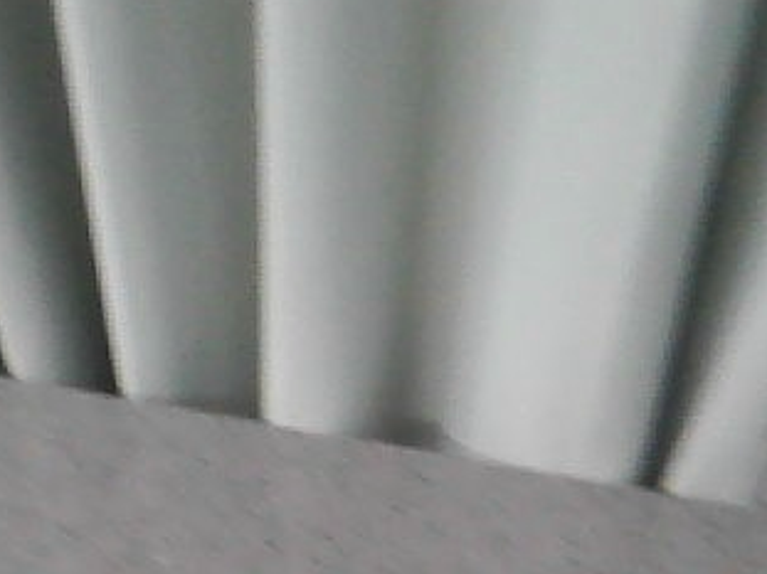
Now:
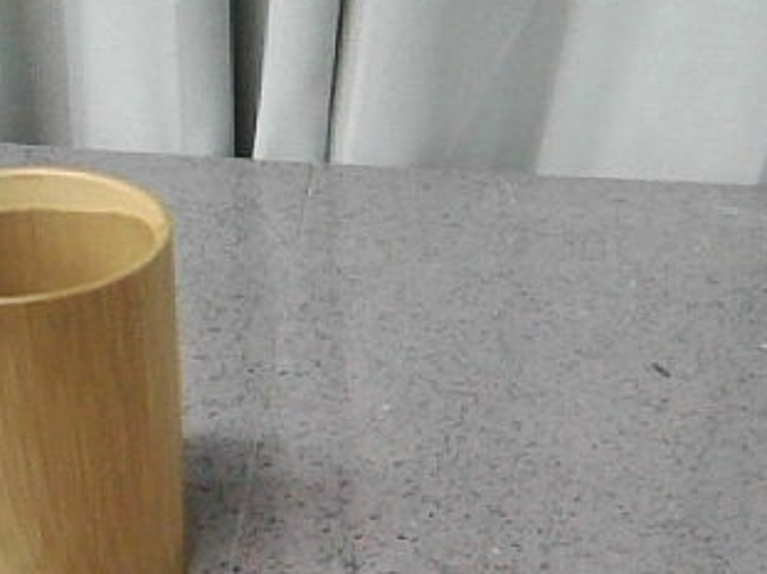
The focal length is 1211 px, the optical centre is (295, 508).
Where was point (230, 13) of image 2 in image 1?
[673, 339]
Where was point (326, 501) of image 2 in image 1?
out of view
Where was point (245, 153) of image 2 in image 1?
[663, 476]
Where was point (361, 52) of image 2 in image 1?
out of view
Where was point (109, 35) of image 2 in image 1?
[517, 350]
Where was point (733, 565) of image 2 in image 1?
out of view
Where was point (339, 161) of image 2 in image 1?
out of view
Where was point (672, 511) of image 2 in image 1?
out of view
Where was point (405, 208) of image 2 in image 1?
out of view
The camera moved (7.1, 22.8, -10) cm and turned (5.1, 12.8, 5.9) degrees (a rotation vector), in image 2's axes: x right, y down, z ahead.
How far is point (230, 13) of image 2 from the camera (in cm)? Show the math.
In image 1: (673, 339)
Lens distortion: small
Corrected for the turn = (673, 339) rotated by (-5.1, -12.8, -5.9) degrees = (377, 430)
Disparity in y = 430 − 13 = 417 px
Pixels from centre = 430 − 508 = -78 px
Depth = (focal length × move down − pixels from centre × move ahead) / disparity = (1211 × 22.8 − (-78) × (-10)) / 417 = (27610.8 − 780) / 417 = 26830.8 / 417 = 64.3 cm
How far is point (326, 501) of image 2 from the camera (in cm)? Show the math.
In image 1: out of view, so can't triangulate
Depth by eye ≈ 45.0 cm
